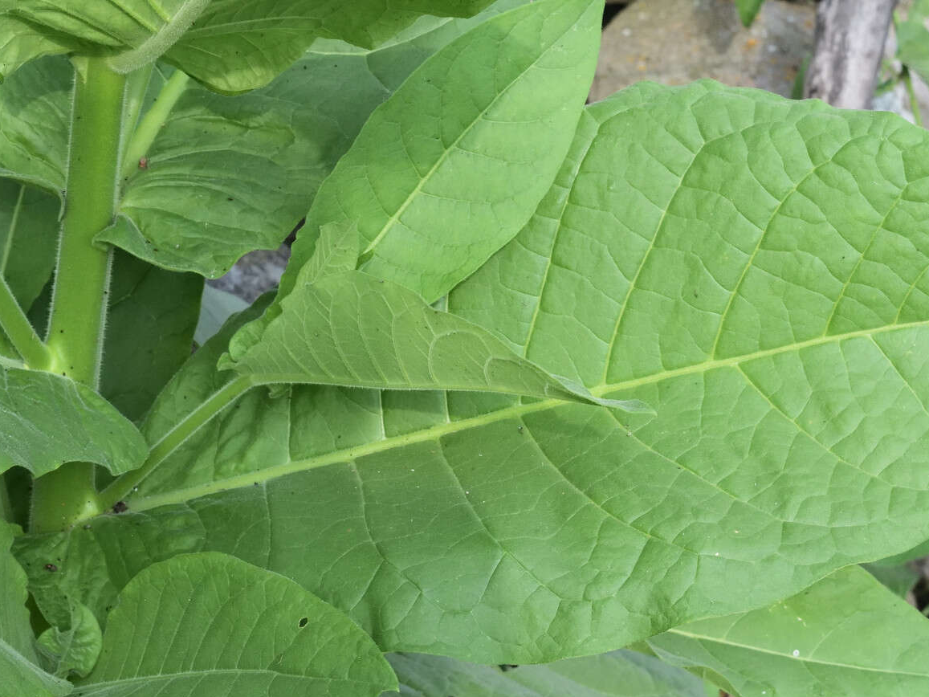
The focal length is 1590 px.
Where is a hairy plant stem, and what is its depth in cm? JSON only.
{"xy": [84, 272], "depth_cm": 59.7}
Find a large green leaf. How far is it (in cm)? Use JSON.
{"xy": [742, 356], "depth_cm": 56.2}
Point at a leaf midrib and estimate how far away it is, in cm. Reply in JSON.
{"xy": [612, 385], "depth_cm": 57.4}
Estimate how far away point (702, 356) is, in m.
0.565
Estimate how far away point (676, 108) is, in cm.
58.0
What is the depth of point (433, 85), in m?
0.582
